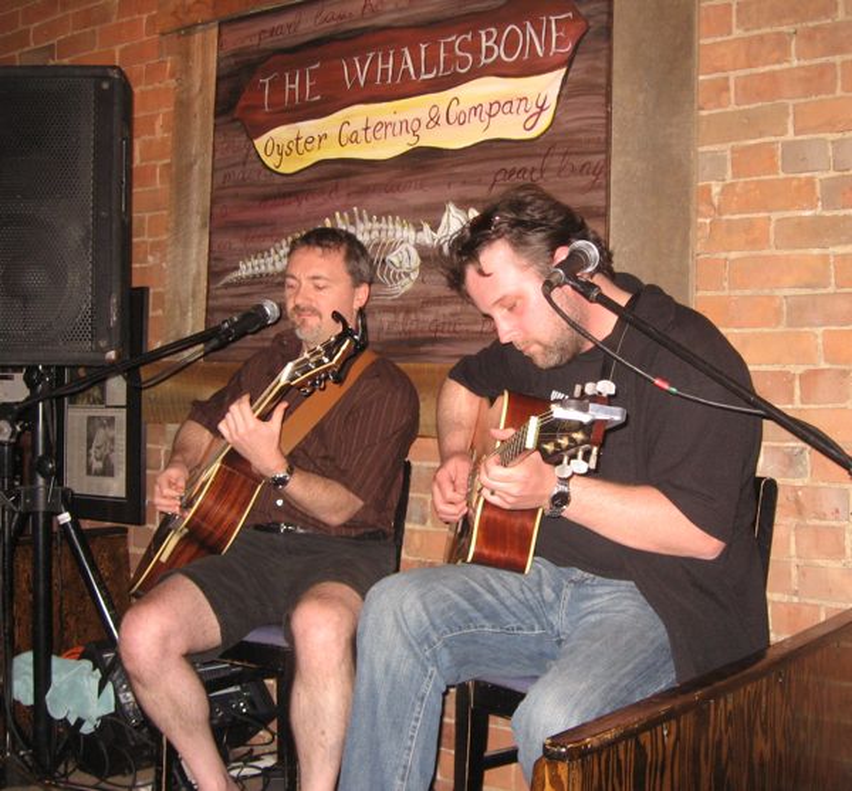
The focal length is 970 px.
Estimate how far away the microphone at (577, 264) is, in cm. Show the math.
Edge pixels: (590, 240), (554, 288)
Real size across the line of sight ~ 10.9 cm
Size in the image = sqrt((590 - 554)**2 + (288 - 240)**2) = 60 px
Depth = focal length * real size / size in the image = 970 * 10.9 / 60 = 176.2 cm
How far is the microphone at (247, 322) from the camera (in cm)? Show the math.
Edge pixels: (204, 346), (282, 309)
Real size across the line of sight ~ 21.8 cm
Size in the image = sqrt((282 - 204)**2 + (346 - 309)**2) = 86 px
Depth = focal length * real size / size in the image = 970 * 21.8 / 86 = 245.9 cm
